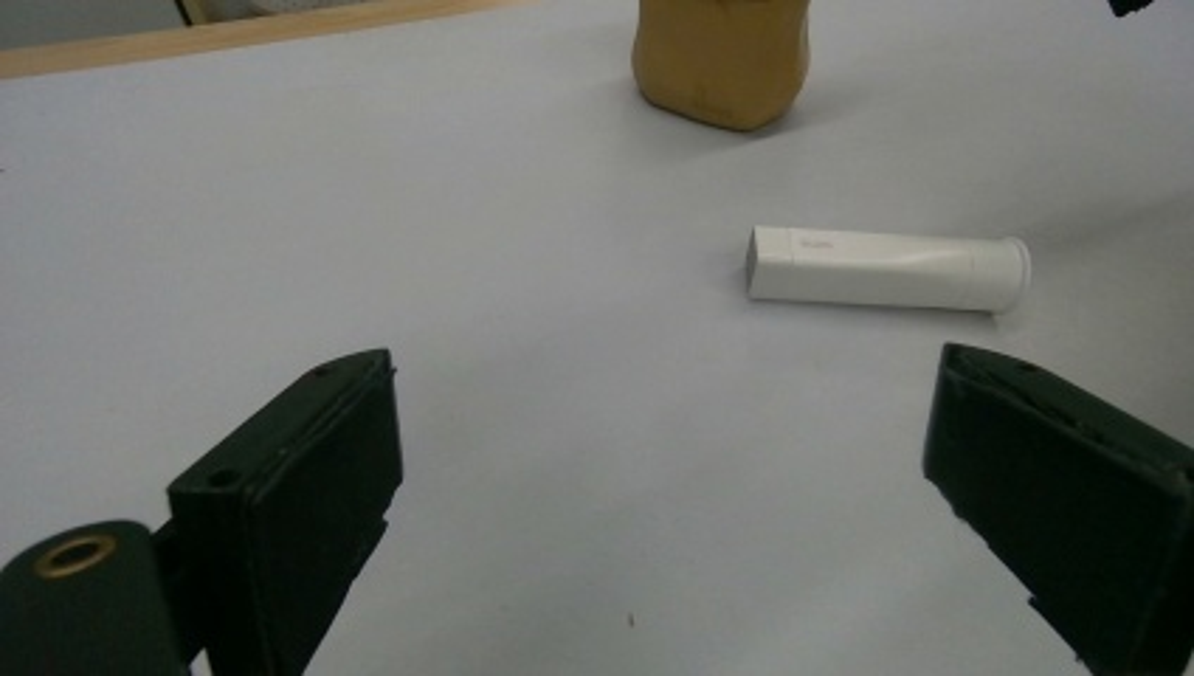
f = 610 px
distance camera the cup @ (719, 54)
26.4cm.

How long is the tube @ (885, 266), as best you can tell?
9.2cm.

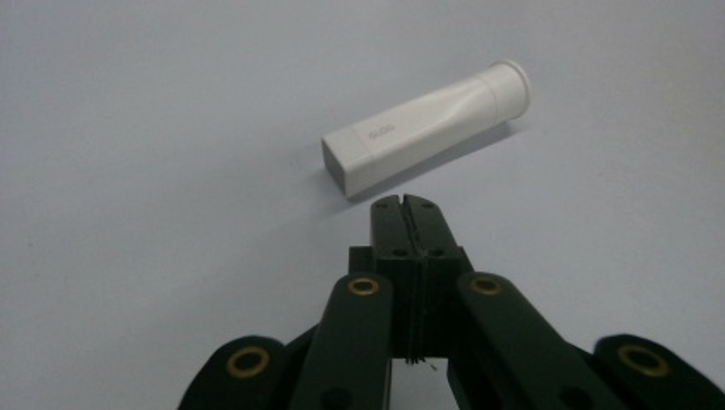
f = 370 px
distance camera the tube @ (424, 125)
14.4cm.

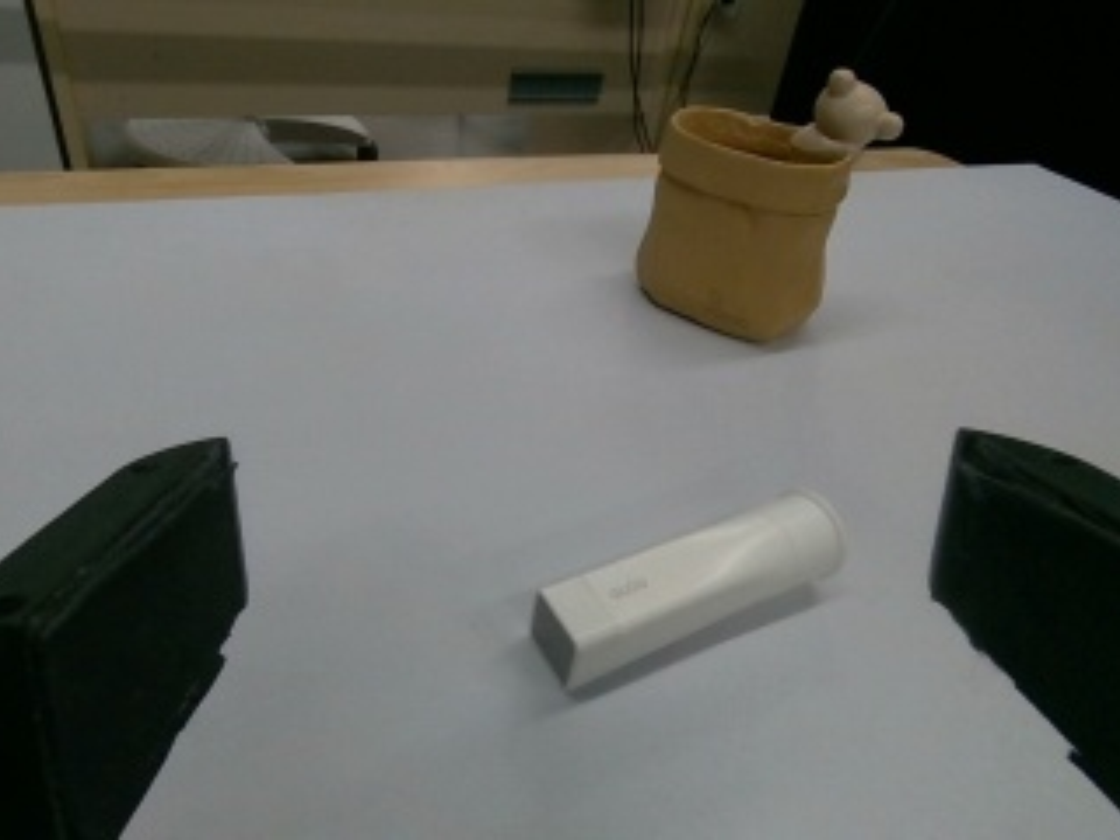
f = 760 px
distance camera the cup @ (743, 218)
30.2cm.

